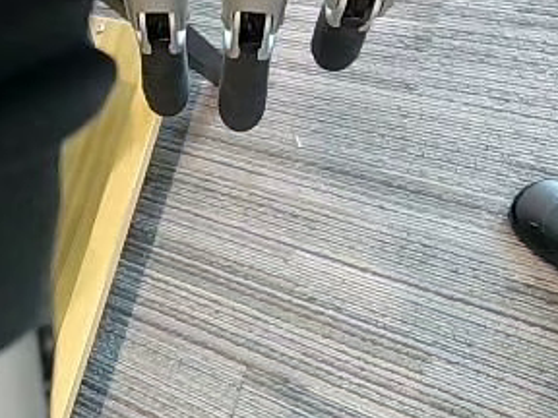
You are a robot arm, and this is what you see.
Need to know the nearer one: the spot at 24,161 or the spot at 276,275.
spot at 24,161
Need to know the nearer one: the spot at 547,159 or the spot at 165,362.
spot at 547,159
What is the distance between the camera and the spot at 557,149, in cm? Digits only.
54.8
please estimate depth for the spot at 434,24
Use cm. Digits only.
57.2
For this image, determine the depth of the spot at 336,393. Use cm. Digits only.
59.1
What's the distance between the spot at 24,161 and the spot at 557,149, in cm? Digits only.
56.6
